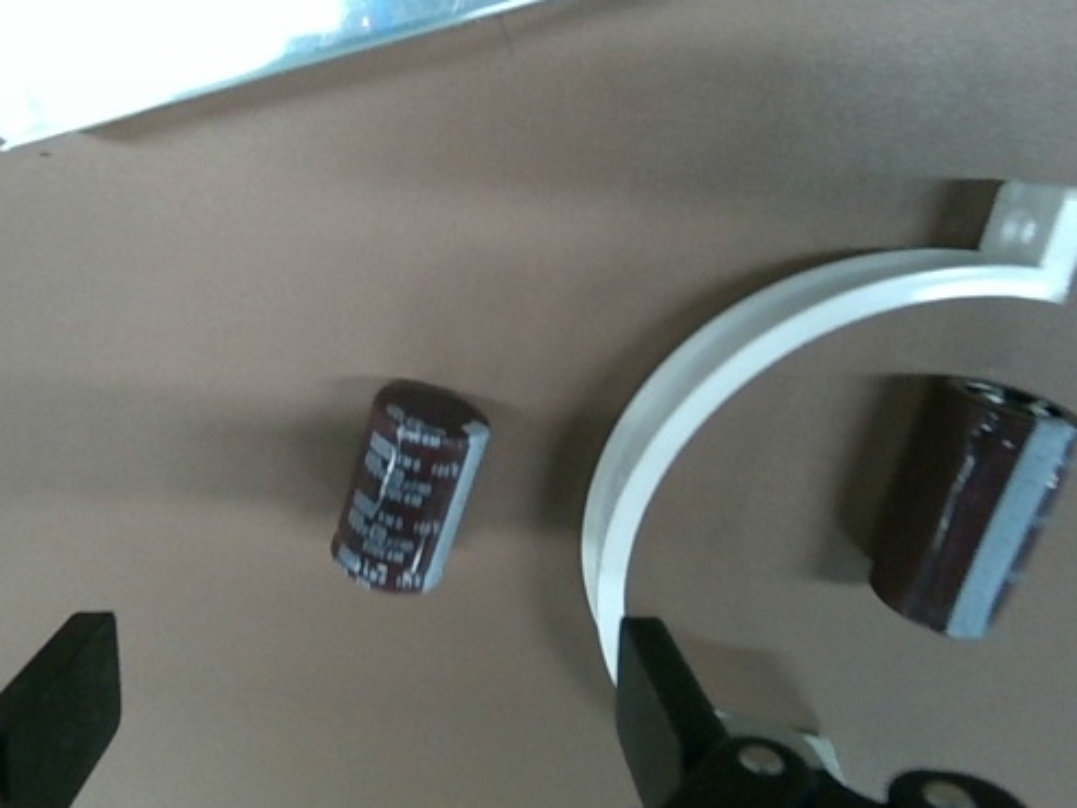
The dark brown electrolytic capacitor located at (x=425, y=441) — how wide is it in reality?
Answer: 28 millimeters
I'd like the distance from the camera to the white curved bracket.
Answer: 192 millimeters
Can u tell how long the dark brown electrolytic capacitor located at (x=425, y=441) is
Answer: 51 millimeters
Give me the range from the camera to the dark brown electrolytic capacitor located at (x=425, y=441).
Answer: 200 millimeters
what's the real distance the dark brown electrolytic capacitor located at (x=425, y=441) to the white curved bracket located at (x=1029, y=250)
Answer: 145 millimeters
